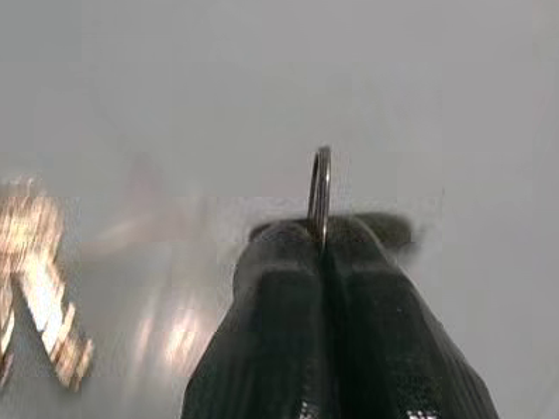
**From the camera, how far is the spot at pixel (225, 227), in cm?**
approx. 15.9 cm

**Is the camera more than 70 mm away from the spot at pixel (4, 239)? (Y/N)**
Y

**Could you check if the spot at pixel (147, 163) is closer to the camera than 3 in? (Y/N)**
N

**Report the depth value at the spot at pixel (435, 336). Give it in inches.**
approx. 2.7 in

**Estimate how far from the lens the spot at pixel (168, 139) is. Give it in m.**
approx. 0.182 m

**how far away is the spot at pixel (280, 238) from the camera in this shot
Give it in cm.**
approx. 9.4 cm

